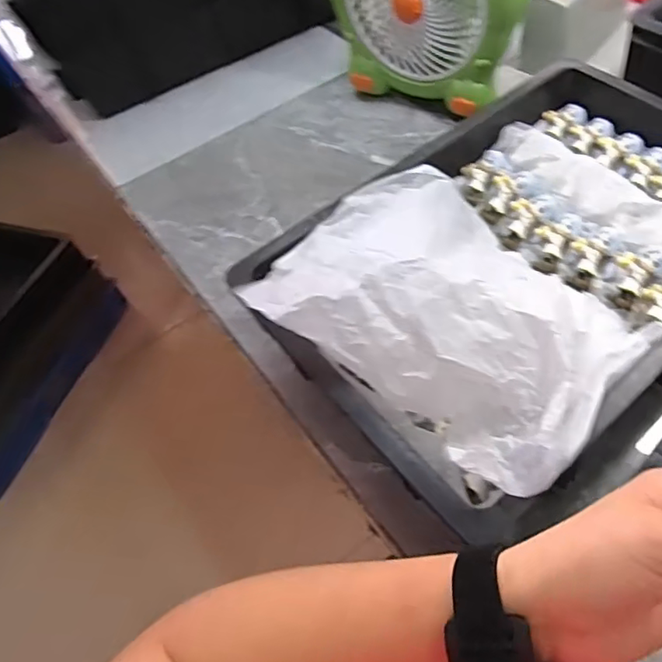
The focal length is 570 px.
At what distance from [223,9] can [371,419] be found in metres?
0.68

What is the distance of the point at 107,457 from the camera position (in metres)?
1.74

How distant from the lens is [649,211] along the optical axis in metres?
0.48

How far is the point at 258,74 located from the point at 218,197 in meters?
0.26

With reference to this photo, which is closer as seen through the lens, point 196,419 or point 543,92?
point 543,92

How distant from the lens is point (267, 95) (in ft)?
2.68

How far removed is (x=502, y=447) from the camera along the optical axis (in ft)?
1.15

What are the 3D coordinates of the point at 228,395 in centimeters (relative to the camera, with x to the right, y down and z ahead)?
(-28.4, 18.9, 179.1)

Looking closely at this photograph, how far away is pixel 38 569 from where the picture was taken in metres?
1.67

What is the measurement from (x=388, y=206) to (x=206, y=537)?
1547 mm

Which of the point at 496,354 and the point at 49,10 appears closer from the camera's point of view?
the point at 496,354

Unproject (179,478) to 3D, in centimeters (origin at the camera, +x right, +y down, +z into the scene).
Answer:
(-41.8, 42.3, 178.6)

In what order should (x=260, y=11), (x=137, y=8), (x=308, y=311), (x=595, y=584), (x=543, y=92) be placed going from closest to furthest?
1. (x=595, y=584)
2. (x=308, y=311)
3. (x=543, y=92)
4. (x=137, y=8)
5. (x=260, y=11)

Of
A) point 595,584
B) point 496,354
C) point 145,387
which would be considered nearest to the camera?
point 595,584

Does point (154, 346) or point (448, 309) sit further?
point (154, 346)

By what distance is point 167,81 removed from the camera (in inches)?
33.62

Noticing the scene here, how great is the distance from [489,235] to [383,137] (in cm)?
25.6

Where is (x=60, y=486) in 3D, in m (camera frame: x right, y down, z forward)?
(-0.695, 0.411, 1.705)

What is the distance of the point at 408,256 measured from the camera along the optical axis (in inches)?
15.45

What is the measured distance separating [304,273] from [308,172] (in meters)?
0.31

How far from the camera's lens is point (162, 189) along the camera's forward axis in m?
0.75

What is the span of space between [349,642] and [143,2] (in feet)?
2.53

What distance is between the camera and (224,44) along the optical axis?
33.43 inches
